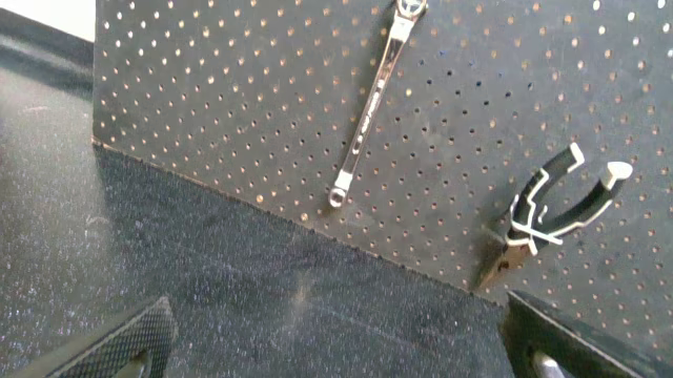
<question>The perforated pegboard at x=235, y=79 is the target. How far do I shift sideways and vertically to align? (in centimetres)</question>
<answer>10.8 cm left, 2.4 cm up</answer>
<question>In the direction the gripper is pointing, how far off is the perforated pegboard? (in centimetres)</question>
<answer>approx. 26.2 cm</answer>
